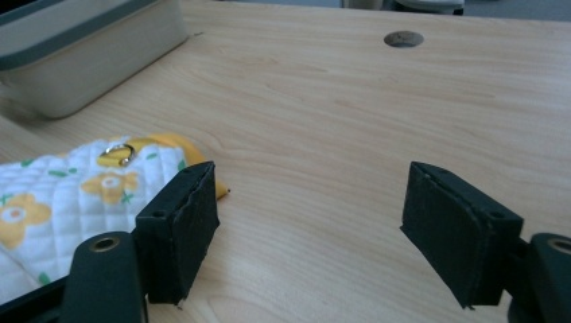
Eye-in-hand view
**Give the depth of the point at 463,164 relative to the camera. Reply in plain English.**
The camera sees the point at 463,164 at a depth of 22.9 cm.

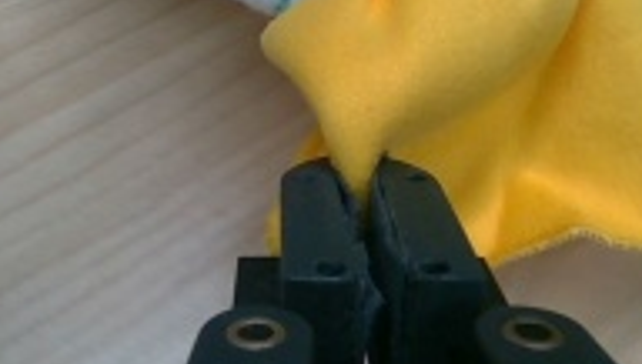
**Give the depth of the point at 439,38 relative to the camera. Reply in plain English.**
The camera sees the point at 439,38 at a depth of 11.3 cm.

